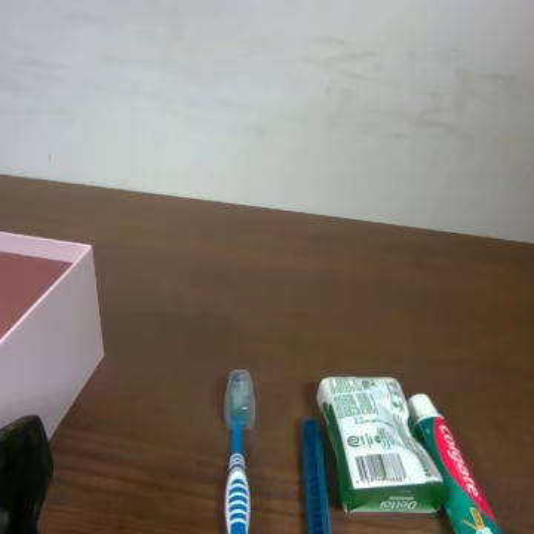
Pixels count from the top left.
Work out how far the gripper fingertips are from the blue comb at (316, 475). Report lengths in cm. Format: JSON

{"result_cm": 19.9}

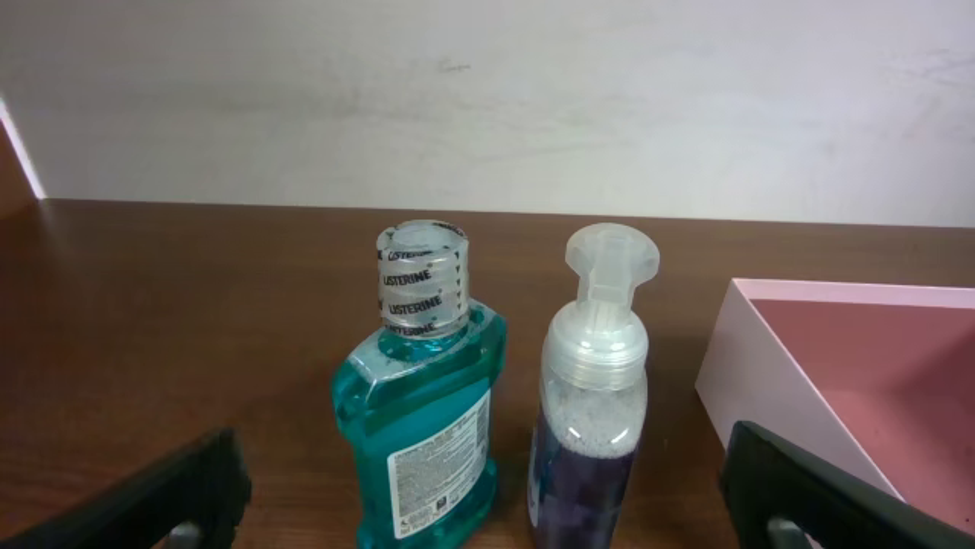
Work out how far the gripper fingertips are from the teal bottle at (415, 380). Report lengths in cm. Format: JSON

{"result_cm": 8.3}

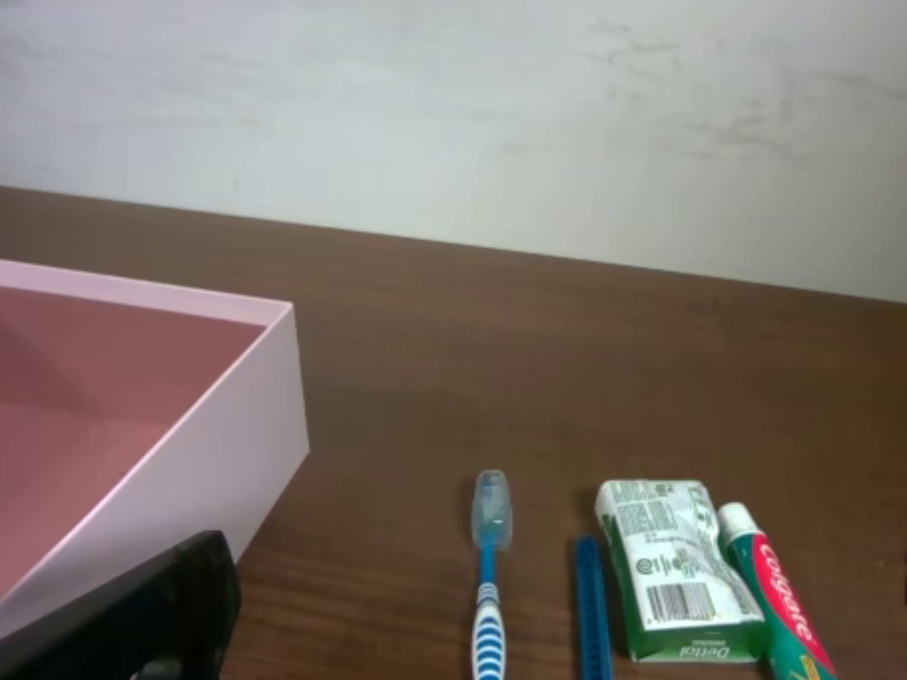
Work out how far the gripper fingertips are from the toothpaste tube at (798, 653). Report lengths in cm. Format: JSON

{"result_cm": 21.0}

